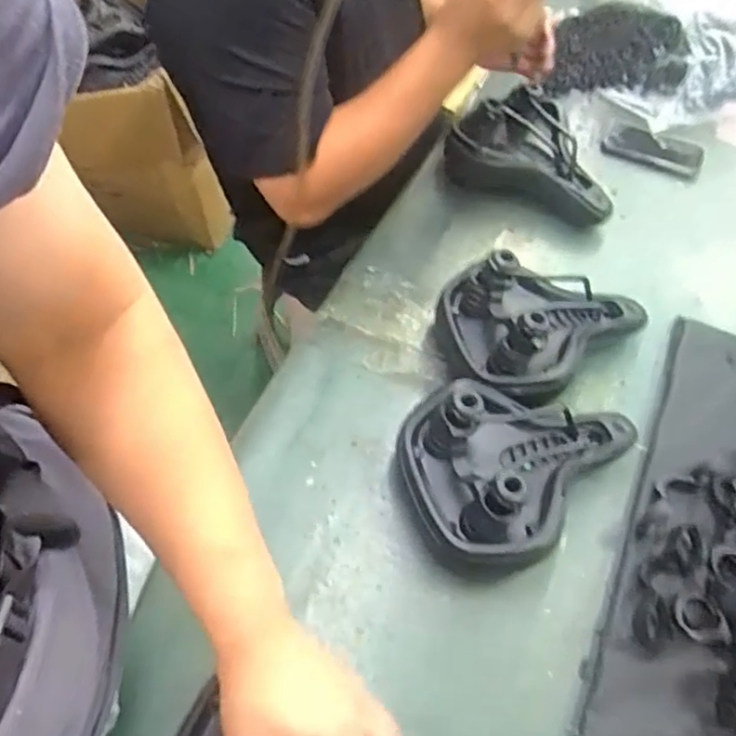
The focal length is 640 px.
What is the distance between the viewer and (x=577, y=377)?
755 millimetres

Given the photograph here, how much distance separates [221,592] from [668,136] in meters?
0.999

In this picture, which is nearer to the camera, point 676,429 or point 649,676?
point 649,676

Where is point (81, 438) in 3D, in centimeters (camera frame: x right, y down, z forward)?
(-15.6, 3.8, 35.0)

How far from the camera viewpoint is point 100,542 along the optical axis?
0.468 m

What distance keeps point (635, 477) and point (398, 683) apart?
0.321 metres

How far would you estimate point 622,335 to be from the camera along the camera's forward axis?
0.771 meters

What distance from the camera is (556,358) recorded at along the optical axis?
698mm

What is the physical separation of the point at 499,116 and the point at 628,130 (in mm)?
290

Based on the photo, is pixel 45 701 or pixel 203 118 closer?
pixel 45 701

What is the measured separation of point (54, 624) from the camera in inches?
12.75

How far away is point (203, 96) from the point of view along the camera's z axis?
80.1 cm

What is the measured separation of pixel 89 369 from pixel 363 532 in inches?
15.17

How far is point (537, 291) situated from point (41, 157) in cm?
61.2

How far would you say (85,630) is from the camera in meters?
0.351

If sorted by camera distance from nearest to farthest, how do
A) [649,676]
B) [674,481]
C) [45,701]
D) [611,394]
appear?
[45,701]
[649,676]
[674,481]
[611,394]

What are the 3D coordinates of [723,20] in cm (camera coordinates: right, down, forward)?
(61.4, -59.9, 111.1)

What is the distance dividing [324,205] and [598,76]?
0.616m

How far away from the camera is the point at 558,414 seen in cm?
65.3

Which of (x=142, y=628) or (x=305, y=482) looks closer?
(x=142, y=628)

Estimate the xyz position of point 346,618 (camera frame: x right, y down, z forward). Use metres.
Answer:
(-0.020, 0.229, 0.589)

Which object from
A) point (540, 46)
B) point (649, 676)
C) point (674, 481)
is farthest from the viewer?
point (540, 46)

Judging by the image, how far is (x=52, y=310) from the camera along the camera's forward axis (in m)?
0.285
